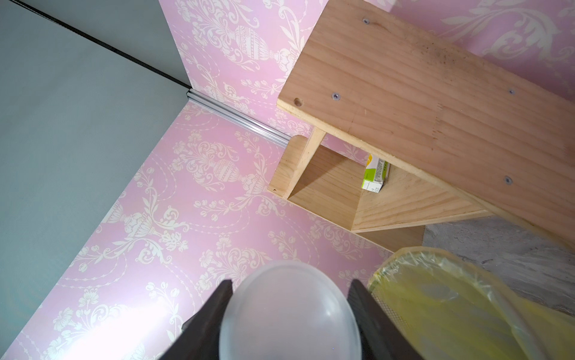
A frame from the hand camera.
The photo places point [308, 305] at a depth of 8.4 cm.
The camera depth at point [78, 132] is 74.4 cm.
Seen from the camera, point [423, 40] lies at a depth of 27.8 cm.
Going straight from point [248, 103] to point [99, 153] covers 56.8 cm.
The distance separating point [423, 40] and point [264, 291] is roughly 35.3 cm.
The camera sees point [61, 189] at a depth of 67.4 cm.
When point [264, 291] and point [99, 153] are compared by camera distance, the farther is point [99, 153].
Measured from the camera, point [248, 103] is 75.4 cm away.
